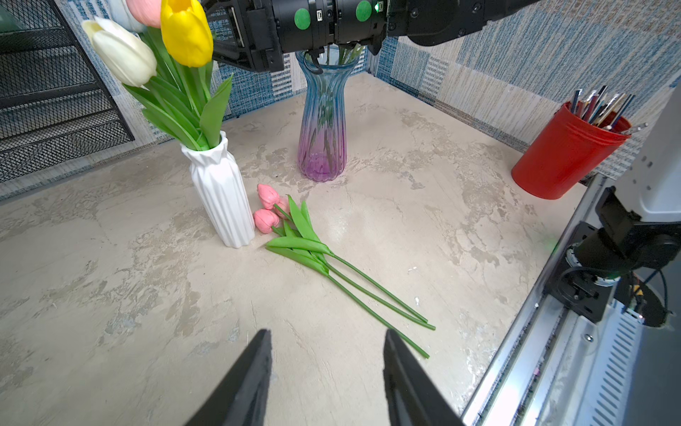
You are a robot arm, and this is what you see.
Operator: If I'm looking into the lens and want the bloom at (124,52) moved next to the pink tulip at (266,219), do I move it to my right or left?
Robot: left
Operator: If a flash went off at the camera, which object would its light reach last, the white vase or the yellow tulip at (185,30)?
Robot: the white vase
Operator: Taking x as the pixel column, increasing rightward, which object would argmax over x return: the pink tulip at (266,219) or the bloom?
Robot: the pink tulip
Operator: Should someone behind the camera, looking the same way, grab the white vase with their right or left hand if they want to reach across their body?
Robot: right
